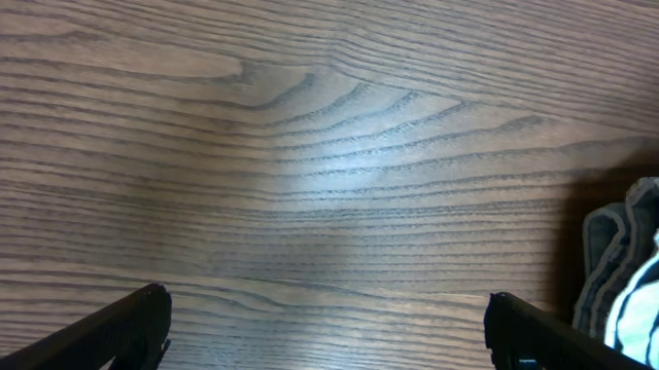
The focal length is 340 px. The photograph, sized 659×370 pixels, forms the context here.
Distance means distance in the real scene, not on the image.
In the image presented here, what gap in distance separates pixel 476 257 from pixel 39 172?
25.0 cm

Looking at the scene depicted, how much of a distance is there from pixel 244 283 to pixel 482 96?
0.180 metres

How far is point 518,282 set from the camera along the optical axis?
0.702ft

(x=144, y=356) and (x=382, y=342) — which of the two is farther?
(x=382, y=342)

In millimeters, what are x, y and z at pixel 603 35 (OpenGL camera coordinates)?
(176, 97, -213)

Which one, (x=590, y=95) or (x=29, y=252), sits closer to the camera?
(x=29, y=252)

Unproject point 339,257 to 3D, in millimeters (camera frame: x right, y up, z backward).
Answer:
(5, -42, -196)

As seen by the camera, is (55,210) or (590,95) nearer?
(55,210)

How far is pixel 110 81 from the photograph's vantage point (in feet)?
0.570

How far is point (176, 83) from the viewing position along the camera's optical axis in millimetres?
178

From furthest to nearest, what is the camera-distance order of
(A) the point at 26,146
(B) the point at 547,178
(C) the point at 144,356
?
(B) the point at 547,178, (A) the point at 26,146, (C) the point at 144,356

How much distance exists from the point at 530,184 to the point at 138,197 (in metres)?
0.233

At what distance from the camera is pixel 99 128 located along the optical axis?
174 mm

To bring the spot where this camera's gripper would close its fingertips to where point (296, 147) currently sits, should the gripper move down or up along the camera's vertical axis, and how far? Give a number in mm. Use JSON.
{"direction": "up", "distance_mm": 55}

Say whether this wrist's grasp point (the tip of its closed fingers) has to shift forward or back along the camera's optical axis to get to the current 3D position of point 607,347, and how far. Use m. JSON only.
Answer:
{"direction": "back", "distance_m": 0.032}

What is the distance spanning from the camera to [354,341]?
0.658 ft

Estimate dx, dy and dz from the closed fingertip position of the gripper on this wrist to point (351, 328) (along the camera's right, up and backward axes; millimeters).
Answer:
(14, -52, -105)

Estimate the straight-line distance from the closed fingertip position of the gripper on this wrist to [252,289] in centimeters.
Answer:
10.7

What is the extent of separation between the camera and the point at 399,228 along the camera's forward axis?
20.0 centimetres

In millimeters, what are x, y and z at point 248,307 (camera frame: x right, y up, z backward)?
(-47, -70, -191)

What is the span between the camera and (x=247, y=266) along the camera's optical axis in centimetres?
18.9

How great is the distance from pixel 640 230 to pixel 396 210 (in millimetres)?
132

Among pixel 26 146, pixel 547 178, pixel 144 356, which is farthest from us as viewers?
pixel 547 178

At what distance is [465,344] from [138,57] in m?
0.255

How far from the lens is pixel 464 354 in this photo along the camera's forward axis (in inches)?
8.33

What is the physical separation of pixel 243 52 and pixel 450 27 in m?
0.122

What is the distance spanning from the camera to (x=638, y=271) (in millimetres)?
178
